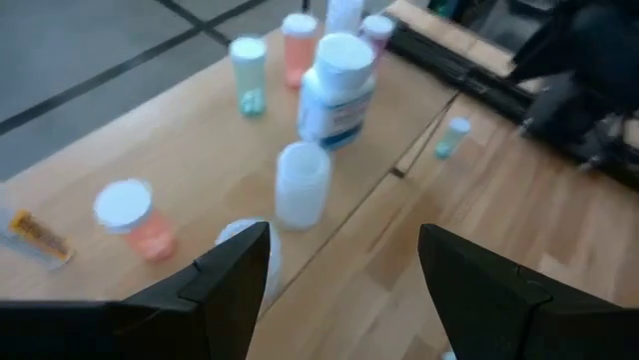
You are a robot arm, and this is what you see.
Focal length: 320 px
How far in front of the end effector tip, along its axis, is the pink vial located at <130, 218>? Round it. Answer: 5 cm more.
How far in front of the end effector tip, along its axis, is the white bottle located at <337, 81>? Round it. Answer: 13 cm more.
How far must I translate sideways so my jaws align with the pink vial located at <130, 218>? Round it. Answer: My estimate is 11 cm left.
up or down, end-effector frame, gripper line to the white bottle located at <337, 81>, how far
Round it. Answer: It's 5 cm up.
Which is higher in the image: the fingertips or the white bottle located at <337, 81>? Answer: In the image, the white bottle located at <337, 81> appears higher than the fingertips.
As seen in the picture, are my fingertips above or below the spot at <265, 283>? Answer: The fingertips appear above the spot at <265, 283> in the picture.
